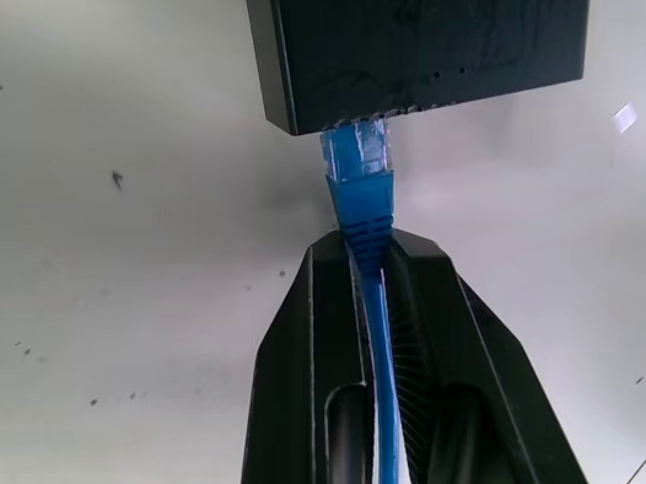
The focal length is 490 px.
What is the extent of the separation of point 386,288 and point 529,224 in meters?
0.051

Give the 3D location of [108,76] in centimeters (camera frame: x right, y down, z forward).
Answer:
(-3.8, -2.9, 8.2)

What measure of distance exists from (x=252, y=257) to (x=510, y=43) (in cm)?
6.2

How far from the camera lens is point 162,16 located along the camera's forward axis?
0.080 metres

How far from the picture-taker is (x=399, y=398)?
0.079 metres

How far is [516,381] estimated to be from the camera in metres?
0.064

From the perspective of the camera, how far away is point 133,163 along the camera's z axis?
89mm

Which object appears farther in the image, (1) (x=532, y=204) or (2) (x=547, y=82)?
(1) (x=532, y=204)

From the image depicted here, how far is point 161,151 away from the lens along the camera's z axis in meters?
0.090

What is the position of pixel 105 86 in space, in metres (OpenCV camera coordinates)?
(-0.038, -0.027, 0.083)

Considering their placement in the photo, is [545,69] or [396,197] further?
[396,197]

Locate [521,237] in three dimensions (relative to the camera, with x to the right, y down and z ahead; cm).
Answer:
(4.9, -0.1, 12.2)

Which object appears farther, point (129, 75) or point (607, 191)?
point (607, 191)

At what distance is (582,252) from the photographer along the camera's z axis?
0.437 feet

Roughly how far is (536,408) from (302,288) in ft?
0.117

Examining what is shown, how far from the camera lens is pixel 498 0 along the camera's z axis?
0.065 meters

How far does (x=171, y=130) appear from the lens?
0.088 m

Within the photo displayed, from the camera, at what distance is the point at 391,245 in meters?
0.091

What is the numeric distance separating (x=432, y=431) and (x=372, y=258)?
37 mm

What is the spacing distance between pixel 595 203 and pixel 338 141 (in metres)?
0.083

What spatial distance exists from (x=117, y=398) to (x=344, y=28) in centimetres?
9.1
